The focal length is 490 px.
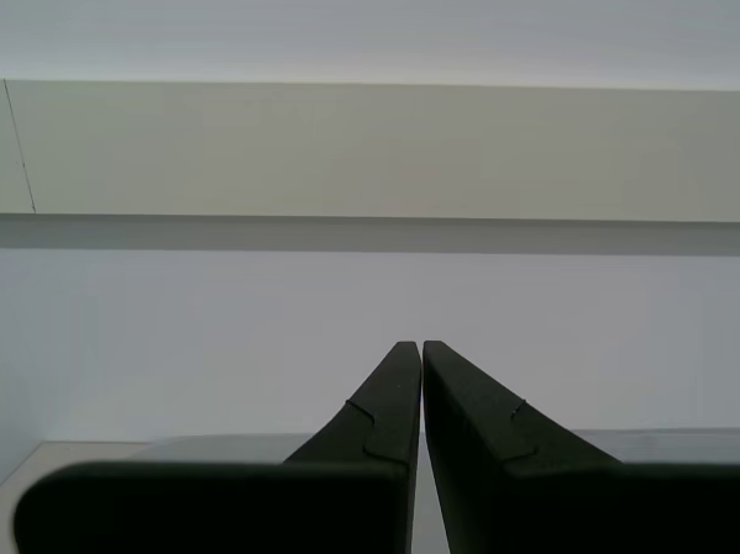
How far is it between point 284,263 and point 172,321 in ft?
0.45

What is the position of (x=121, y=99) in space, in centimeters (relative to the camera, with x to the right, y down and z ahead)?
(-20.6, -14.8, 40.1)

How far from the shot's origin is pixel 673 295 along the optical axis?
505 mm

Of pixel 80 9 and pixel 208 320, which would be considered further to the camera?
pixel 208 320

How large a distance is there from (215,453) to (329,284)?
228mm

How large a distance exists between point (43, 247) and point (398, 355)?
1.671ft

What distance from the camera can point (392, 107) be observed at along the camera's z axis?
406 mm

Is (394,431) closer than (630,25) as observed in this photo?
Yes

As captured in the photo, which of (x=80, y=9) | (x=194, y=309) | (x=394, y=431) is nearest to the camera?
(x=394, y=431)

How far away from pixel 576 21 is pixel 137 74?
0.38 m

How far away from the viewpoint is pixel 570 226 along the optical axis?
0.48 meters

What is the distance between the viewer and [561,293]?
503mm

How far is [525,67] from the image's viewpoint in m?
0.42

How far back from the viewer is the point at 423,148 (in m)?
0.42

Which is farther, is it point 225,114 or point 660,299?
point 660,299

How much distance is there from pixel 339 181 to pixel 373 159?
3.6 centimetres

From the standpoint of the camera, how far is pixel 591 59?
416mm

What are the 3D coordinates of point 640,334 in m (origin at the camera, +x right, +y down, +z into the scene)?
(0.293, 0.063, 0.520)

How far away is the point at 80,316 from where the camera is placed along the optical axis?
1.653 ft

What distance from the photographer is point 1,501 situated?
47.9cm

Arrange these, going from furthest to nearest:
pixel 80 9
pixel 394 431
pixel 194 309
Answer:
pixel 194 309 → pixel 80 9 → pixel 394 431

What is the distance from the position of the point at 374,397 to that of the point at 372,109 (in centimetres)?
36.9

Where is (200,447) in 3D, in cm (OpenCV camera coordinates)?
(-19.0, 19.1, 53.9)
